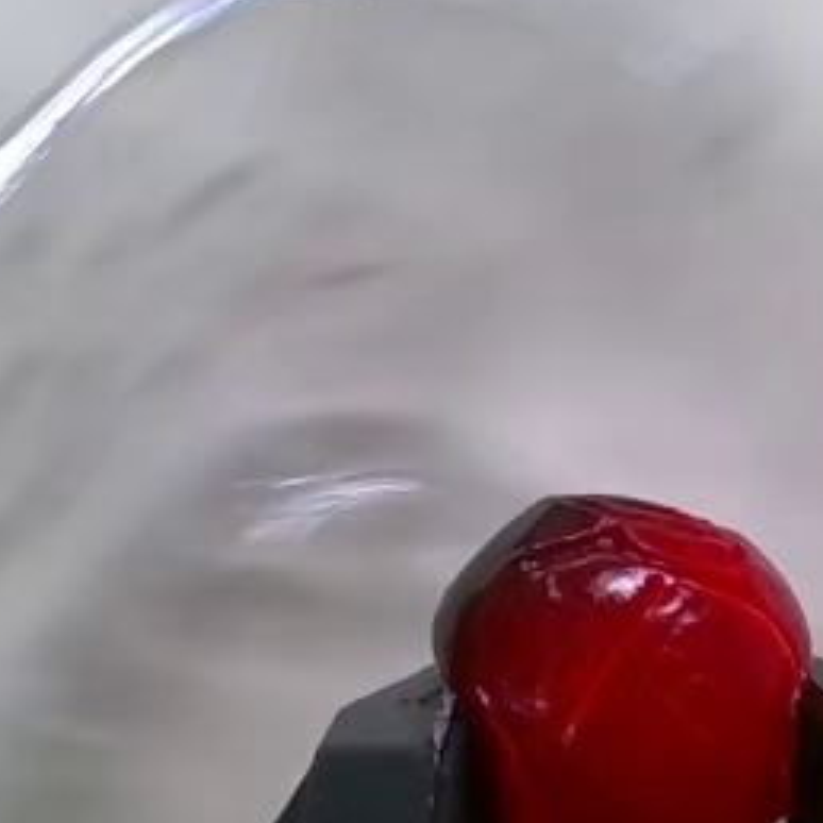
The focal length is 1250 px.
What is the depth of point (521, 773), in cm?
8.4
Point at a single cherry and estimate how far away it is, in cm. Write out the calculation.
Position in the image: (620, 671)
Edge pixels: (444, 684), (796, 742)
Size in pixels = sqrt((796 - 444)^2 + (742 - 684)^2) = 357 px
Physical size ≈ 2.5 cm
Depth = focal length * physical size / size in pixels = 1250 * 2.5 / 357 = 8.8 cm
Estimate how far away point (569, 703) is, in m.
0.082
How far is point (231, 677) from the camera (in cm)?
16.3
